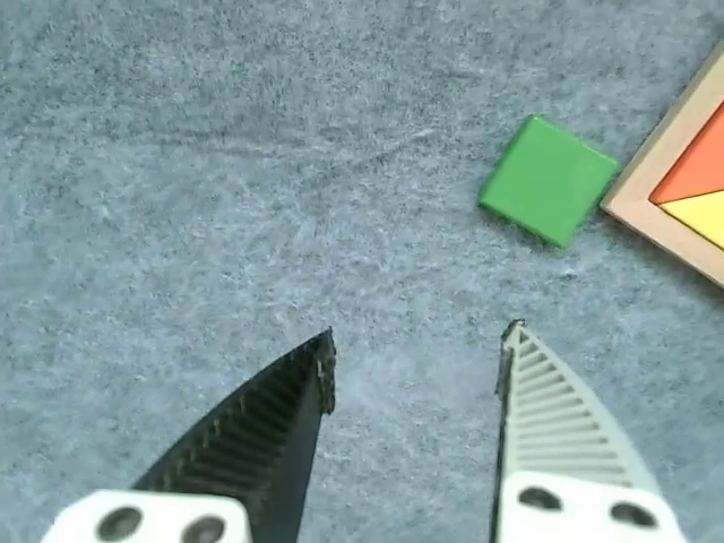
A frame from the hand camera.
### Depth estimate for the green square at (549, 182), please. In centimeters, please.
It's roughly 17.7 centimeters from the lens.

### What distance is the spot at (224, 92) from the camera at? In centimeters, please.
It's 18.9 centimeters away.

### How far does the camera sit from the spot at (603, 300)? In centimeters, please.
Around 19.4 centimeters.

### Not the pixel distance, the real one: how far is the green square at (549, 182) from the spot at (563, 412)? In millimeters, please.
Roughly 104 millimeters.

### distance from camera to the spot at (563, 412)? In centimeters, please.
About 9.4 centimeters from the camera.

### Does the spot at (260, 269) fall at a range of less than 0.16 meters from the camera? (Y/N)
N

